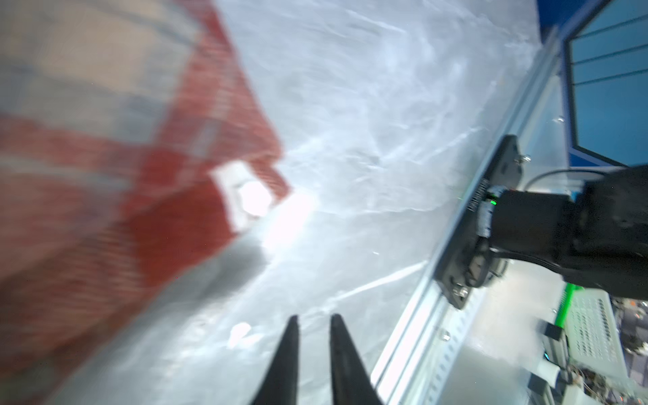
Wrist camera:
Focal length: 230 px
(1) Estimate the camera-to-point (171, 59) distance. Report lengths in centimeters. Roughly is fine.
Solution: 9cm or so.
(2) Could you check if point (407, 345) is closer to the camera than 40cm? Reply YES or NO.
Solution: YES
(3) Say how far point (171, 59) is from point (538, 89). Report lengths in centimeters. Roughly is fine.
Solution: Roughly 45cm.
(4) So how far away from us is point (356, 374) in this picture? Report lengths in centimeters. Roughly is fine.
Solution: The camera is 6cm from point (356, 374).
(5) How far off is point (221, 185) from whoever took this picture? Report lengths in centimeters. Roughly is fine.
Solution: Close to 11cm.
